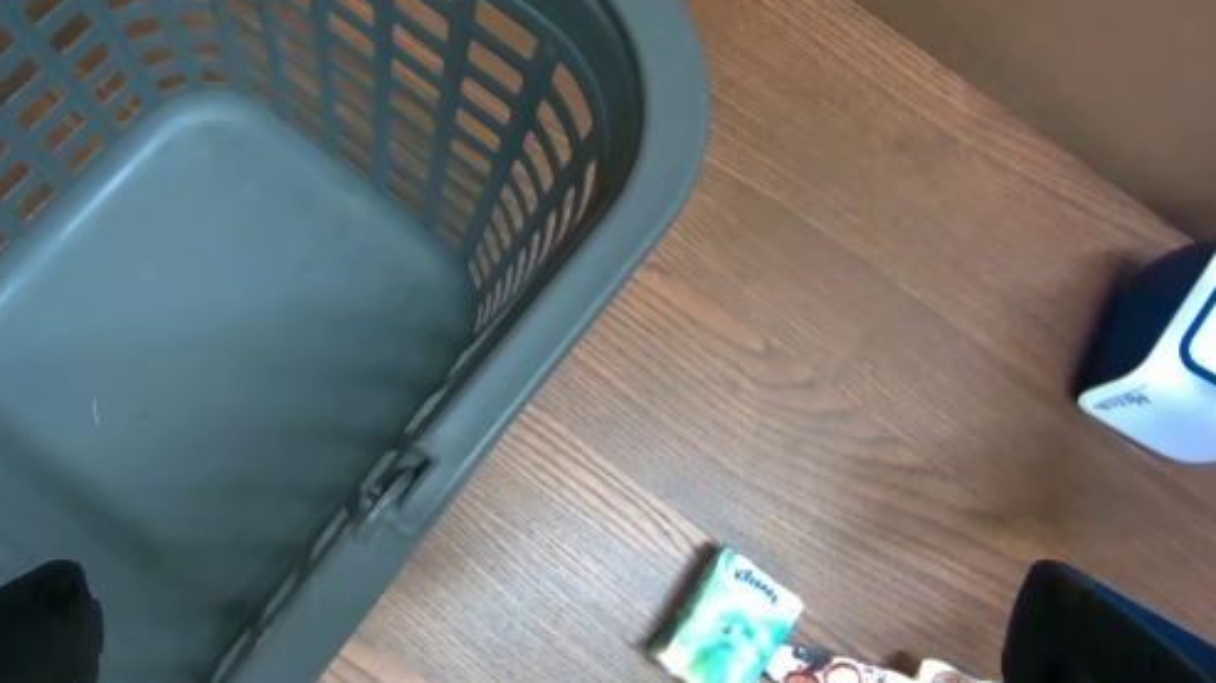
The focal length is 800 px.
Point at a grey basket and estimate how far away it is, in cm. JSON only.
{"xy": [210, 163], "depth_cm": 48.6}
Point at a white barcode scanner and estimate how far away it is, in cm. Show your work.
Location: (1185, 380)
Endpoints: (1185, 247), (1185, 462)
Size in the image = 462 − 247 = 215 px
True size ≈ 13.5 cm
Depth = focal length × true size / size in the image = 800 × 13.5 / 215 = 50.2 cm
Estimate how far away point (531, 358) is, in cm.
18.9
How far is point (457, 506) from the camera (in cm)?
46.7
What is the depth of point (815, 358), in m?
0.51
